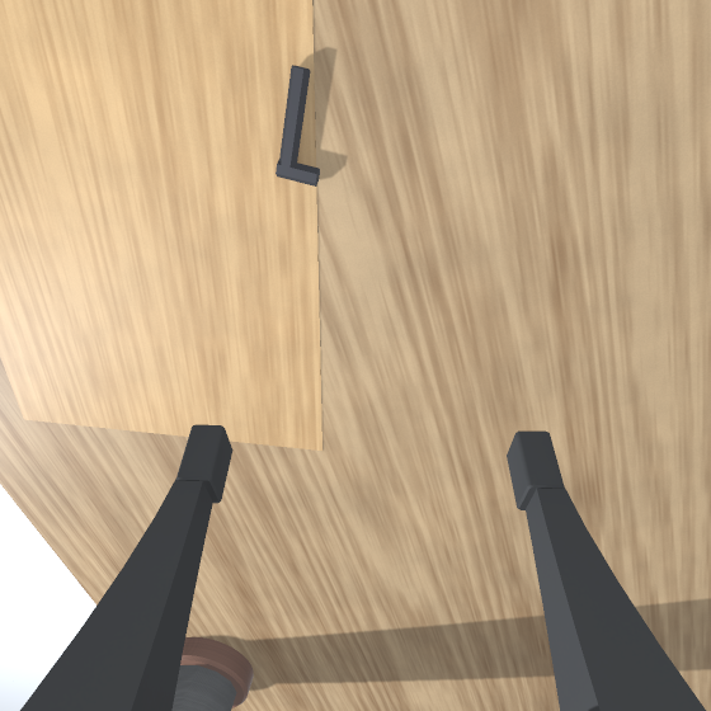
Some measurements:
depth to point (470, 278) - 27 cm
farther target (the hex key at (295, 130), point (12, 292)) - point (12, 292)
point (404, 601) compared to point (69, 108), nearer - point (69, 108)
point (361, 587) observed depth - 41 cm
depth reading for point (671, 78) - 22 cm
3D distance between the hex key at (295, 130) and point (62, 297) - 19 cm
